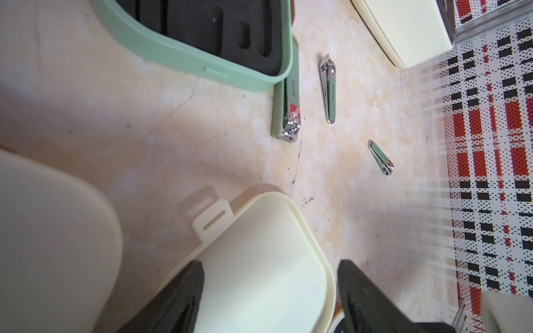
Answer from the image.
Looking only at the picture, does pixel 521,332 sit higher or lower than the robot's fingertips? lower
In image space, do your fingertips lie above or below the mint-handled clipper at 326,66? below
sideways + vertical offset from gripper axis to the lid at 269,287 right by 0.1 centimetres, down by 3.5 centimetres
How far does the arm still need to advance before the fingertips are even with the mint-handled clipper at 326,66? 13.4 centimetres
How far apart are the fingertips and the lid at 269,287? 3.8 centimetres
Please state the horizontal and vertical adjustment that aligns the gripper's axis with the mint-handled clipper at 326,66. right by 5.5 centimetres, up by 8.6 centimetres
